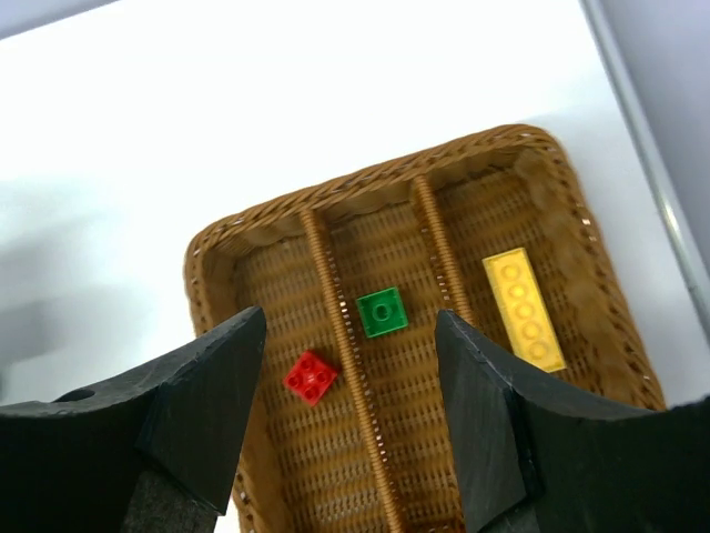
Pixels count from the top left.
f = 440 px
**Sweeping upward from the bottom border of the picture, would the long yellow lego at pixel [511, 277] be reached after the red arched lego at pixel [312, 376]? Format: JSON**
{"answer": "yes"}

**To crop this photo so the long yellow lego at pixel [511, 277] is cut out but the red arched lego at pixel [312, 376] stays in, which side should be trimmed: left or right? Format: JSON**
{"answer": "right"}

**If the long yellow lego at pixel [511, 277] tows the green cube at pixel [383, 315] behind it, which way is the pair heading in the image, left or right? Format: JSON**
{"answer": "right"}

